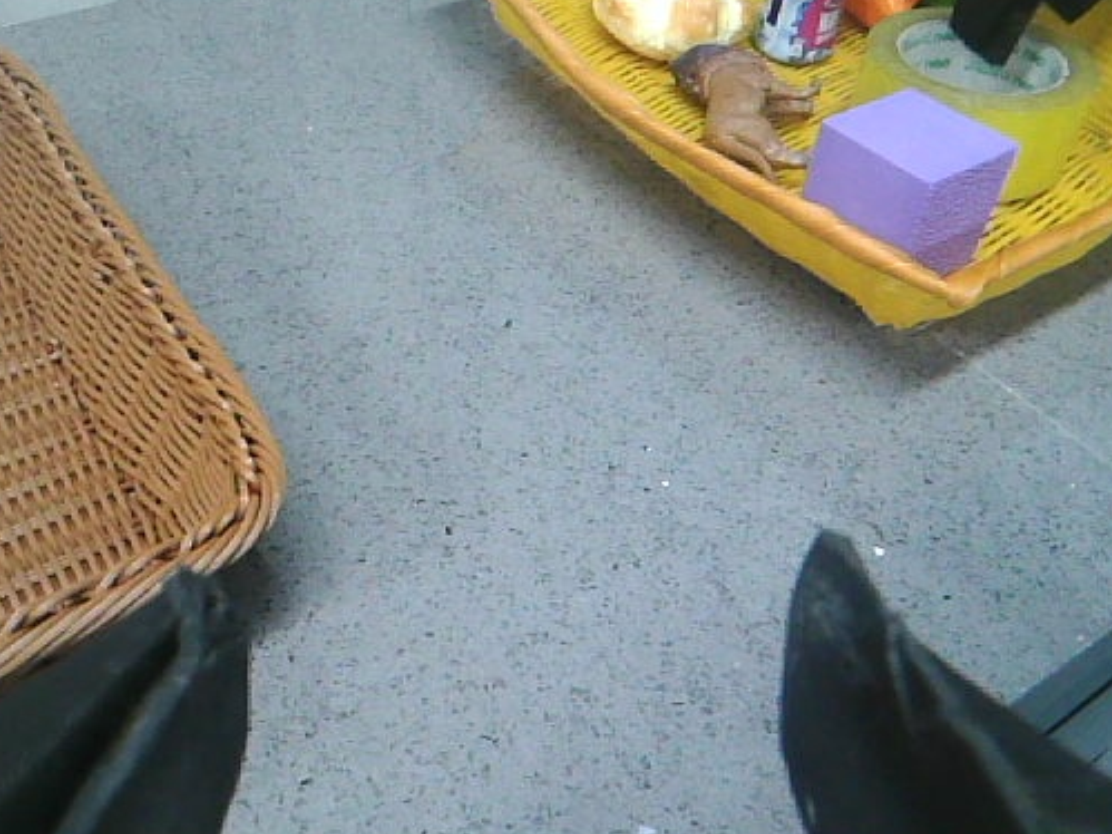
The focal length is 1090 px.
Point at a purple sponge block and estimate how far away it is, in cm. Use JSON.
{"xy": [910, 170], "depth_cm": 43.5}
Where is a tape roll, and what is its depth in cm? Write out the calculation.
Position in the image: (1035, 99)
Edge pixels: (867, 42), (1074, 136)
Apparent span = √((1074 − 867)² + (136 − 42)²) = 227 px
Real span ≈ 10.6 cm
Distance from the camera = focal length × real span / apparent span = 1090 × 10.6 / 227 = 50.9 cm
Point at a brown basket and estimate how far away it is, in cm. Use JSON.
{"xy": [43, 438], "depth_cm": 40.3}
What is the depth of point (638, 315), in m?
0.482
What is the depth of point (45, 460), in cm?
39.4
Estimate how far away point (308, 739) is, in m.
0.338
